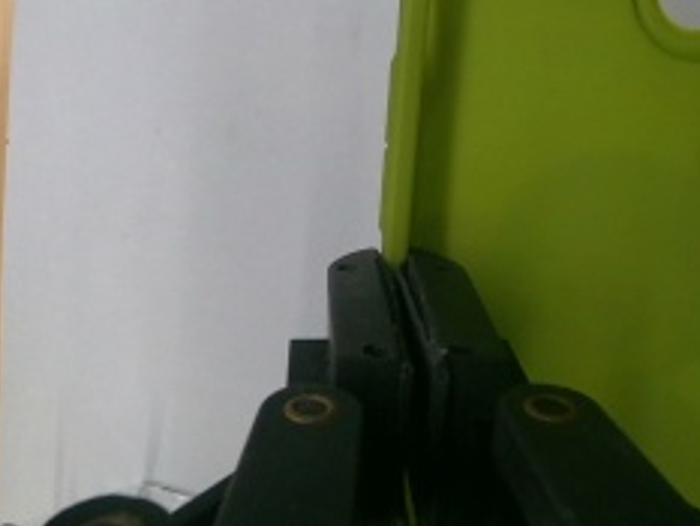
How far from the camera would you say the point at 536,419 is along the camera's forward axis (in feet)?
0.220

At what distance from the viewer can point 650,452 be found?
10.3 cm

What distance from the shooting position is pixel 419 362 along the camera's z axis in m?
0.080

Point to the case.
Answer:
(620,241)

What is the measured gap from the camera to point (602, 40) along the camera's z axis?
0.309 feet

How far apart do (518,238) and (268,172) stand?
18.7cm

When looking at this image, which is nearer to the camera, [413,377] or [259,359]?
[413,377]

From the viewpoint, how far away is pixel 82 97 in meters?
0.325

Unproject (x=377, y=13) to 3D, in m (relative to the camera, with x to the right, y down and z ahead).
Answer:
(0.010, -0.096, 0.250)

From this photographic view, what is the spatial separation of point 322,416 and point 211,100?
24.2 centimetres

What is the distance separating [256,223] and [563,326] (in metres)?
0.190

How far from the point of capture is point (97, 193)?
1.049 feet

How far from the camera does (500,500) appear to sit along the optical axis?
0.235 ft

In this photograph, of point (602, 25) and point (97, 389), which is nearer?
point (602, 25)

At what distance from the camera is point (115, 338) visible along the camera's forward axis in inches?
12.35

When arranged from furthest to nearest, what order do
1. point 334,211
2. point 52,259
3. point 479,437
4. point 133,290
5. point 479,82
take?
point 52,259
point 133,290
point 334,211
point 479,82
point 479,437

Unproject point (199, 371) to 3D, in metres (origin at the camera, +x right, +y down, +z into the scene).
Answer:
(-0.068, 0.049, 0.289)
